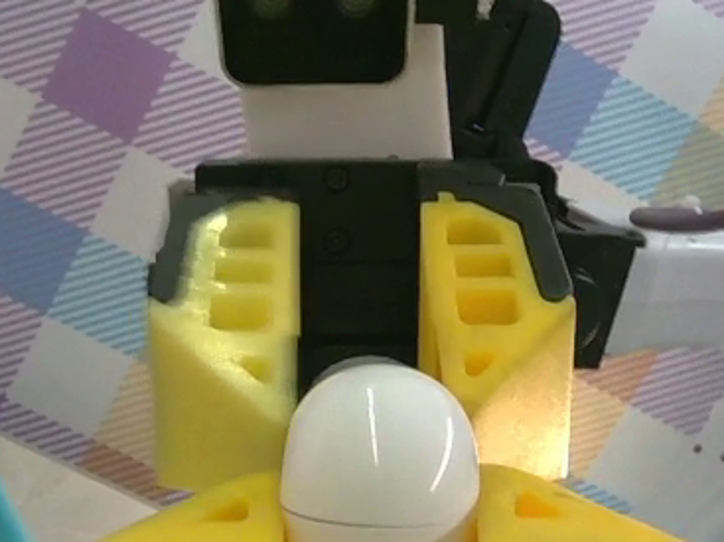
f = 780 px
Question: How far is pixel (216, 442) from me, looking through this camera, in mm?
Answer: 119 millimetres

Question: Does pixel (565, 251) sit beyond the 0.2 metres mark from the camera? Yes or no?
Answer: yes

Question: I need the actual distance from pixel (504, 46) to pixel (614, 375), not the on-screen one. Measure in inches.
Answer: 22.3 inches

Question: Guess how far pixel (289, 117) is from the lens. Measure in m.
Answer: 0.180 metres

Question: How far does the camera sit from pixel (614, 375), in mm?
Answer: 753 millimetres

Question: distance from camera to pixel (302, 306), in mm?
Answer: 187 millimetres

